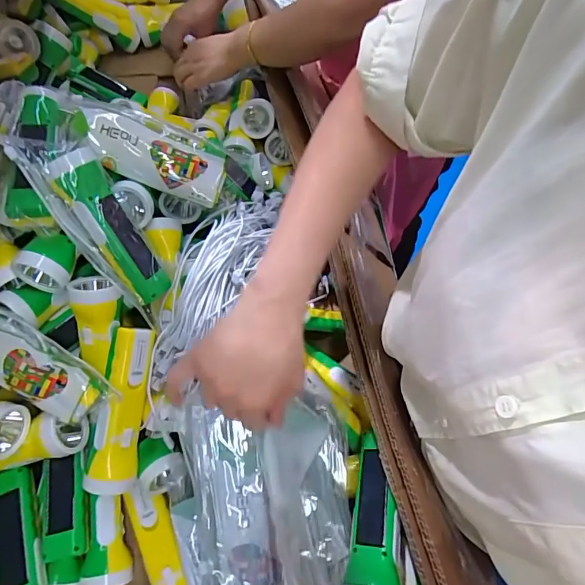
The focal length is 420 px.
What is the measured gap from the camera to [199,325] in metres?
0.438

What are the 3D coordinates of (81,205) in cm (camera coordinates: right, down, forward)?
(-20.7, -8.5, 40.3)

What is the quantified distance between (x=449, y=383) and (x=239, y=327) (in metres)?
0.150

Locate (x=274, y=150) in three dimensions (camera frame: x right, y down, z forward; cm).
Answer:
(-2.8, -21.4, 63.3)

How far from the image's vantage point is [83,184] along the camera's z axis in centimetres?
39.9

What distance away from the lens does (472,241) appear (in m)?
0.243

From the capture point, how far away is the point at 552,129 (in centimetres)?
20.1

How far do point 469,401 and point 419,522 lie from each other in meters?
0.201

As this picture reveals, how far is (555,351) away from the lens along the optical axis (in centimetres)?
21.1

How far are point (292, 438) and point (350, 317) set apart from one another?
0.456ft

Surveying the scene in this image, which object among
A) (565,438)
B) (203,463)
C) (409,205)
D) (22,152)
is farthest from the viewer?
(409,205)

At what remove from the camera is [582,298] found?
0.200 meters

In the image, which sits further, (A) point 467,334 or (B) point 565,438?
(A) point 467,334

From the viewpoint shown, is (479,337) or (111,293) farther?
(111,293)

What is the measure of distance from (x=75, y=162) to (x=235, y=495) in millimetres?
361

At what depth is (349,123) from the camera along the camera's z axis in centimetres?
33.6

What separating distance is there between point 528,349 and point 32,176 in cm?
41.1

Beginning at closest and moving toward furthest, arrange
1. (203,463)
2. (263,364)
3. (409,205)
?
(263,364), (203,463), (409,205)

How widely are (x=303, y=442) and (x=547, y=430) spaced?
256 millimetres

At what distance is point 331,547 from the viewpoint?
16.98 inches

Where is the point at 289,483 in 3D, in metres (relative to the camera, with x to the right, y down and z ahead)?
(-0.003, 0.187, 0.417)

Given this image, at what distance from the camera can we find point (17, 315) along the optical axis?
1.342 ft

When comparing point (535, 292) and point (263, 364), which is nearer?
point (535, 292)
